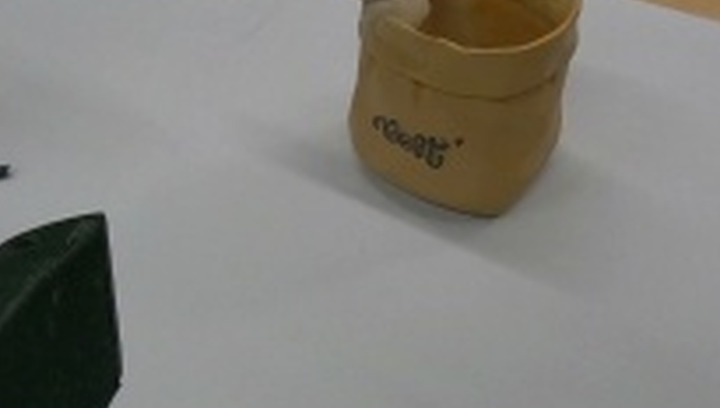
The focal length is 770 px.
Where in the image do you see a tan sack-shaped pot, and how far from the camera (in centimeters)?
(468, 86), 25.4 centimeters

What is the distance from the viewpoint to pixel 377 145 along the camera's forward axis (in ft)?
0.969

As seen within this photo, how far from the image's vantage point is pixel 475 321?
261 millimetres

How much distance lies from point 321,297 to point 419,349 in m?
0.041

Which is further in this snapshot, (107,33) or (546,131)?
(107,33)

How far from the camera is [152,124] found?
34.7 centimetres

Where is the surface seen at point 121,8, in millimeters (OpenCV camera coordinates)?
(-133, -109, 426)

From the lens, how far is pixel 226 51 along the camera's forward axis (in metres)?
0.390

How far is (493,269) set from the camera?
0.911 feet

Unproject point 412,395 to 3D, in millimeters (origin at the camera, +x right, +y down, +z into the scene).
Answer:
(17, 60, 241)

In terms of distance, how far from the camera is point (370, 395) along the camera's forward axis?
24.2cm

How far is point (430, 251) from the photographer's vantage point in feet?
0.934

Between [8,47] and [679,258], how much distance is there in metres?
0.342

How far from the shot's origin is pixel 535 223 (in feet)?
0.962

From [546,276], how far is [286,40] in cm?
19.4

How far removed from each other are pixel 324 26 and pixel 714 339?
0.246 m

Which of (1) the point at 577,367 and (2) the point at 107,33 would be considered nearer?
(1) the point at 577,367

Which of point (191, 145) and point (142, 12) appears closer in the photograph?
point (191, 145)
